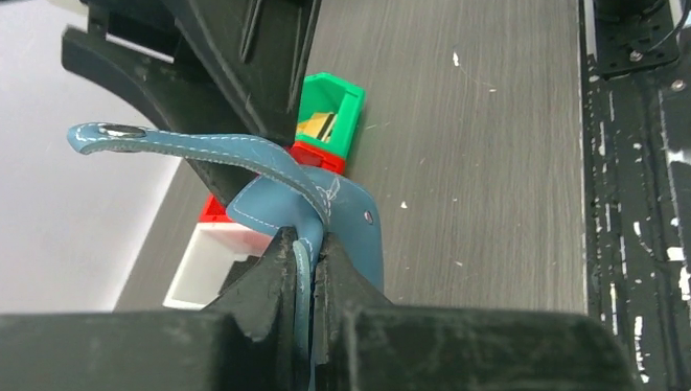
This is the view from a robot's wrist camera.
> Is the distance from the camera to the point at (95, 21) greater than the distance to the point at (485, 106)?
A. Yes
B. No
B
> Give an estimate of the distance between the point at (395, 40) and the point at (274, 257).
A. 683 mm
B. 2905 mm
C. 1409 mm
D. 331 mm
A
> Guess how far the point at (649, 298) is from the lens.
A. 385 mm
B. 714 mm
A
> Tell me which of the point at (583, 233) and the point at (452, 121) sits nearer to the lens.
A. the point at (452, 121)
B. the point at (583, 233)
B
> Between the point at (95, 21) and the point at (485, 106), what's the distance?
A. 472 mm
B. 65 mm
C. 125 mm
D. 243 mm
A
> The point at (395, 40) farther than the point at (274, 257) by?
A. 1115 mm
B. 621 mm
B
